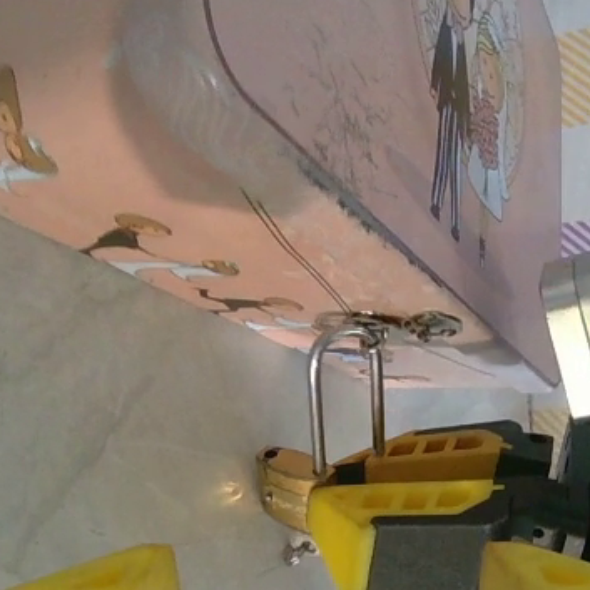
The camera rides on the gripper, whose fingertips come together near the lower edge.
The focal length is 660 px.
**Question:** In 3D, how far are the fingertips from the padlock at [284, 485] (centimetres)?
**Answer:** 14

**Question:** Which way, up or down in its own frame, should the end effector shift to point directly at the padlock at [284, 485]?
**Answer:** down

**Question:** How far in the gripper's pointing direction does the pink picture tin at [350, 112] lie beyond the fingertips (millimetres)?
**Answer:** 72

